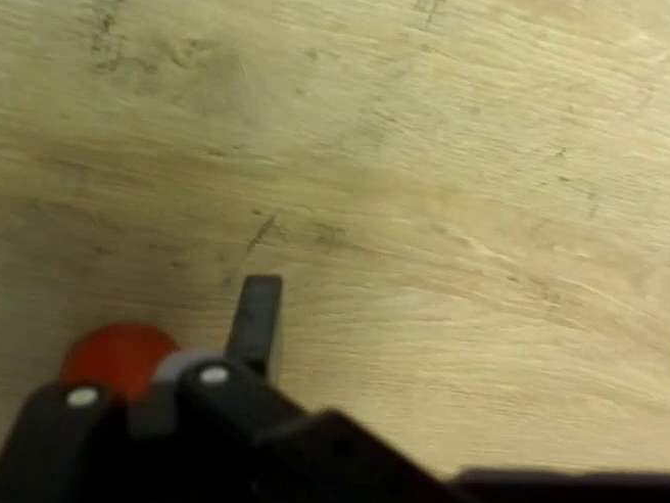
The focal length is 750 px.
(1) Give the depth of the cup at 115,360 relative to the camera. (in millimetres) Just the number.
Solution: 336
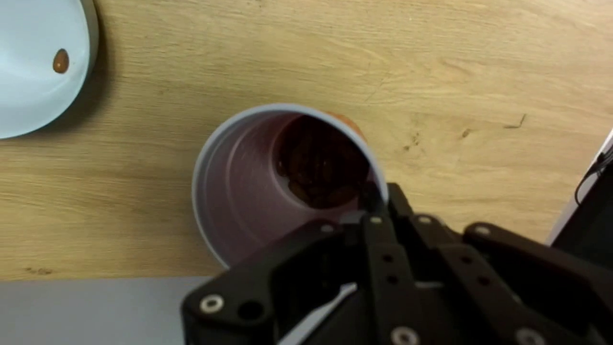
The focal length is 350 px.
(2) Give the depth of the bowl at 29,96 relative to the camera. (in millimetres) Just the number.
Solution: 306
